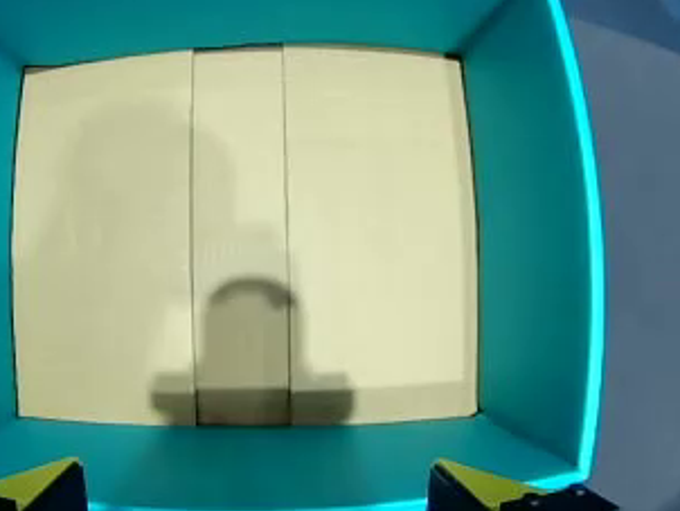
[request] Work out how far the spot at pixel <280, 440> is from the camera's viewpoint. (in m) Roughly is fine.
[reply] 0.29 metres
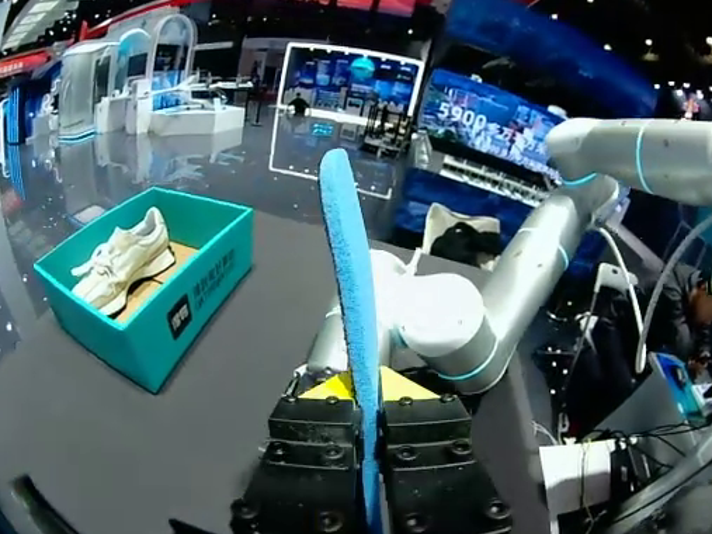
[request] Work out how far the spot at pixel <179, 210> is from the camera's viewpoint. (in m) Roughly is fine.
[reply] 0.60 metres
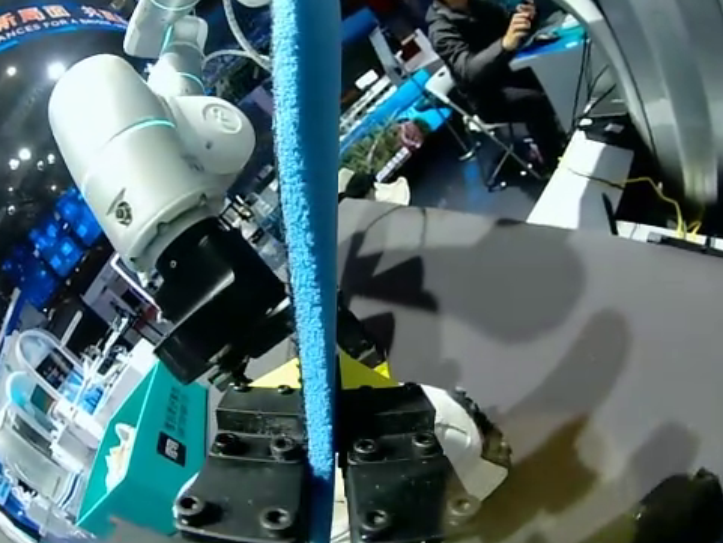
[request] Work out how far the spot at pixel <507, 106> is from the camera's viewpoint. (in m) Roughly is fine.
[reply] 1.14 metres
